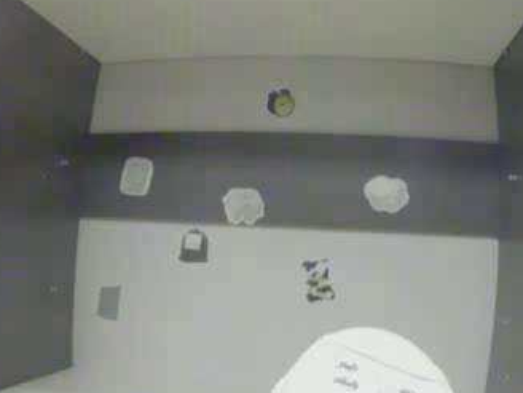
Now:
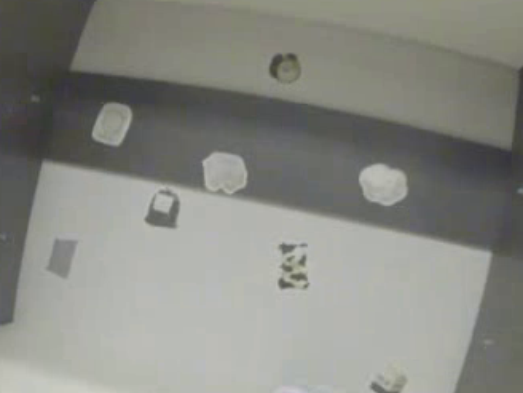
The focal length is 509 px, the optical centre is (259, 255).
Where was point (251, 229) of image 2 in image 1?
[274, 253]
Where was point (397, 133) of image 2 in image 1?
[392, 145]
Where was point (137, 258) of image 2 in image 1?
[177, 293]
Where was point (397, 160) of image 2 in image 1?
[396, 170]
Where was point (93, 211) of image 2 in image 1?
[131, 257]
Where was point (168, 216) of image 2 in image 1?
[199, 252]
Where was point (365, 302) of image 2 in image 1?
[391, 303]
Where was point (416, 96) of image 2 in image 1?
[402, 110]
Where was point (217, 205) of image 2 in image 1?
[241, 236]
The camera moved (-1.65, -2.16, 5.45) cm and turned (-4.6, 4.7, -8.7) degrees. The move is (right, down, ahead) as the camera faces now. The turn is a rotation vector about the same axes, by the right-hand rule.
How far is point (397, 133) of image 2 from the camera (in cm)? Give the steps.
Same point in image 1: (392, 145)
Lens distortion: too large to triangulate
Estimated depth ≈ 52.2 cm
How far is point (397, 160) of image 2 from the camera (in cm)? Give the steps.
Same point in image 1: (396, 170)
Lens distortion: too large to triangulate
Estimated depth ≈ 52.3 cm
